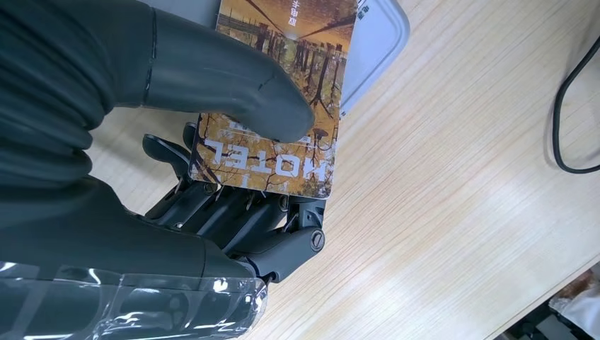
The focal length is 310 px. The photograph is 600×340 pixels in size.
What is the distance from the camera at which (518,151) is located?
25.1cm

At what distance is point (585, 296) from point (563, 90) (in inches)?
25.51

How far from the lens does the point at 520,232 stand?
1.004ft

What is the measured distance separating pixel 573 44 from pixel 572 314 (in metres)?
0.70

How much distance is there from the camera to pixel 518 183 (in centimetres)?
27.0

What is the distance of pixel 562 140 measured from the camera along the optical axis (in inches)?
10.15

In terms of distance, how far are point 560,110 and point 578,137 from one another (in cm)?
4.0

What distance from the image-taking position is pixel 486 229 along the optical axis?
0.29m

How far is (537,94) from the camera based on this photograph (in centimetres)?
22.7

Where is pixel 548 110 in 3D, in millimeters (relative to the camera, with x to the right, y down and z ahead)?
(197, -50, 238)

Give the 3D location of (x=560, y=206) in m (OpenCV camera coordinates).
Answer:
(0.263, 0.033, 0.304)

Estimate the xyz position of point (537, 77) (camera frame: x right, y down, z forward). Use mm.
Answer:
(174, -70, 219)

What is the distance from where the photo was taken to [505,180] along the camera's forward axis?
0.26 meters

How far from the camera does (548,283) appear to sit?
14.80 inches

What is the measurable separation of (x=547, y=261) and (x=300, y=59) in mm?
390

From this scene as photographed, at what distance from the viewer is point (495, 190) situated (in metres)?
0.27
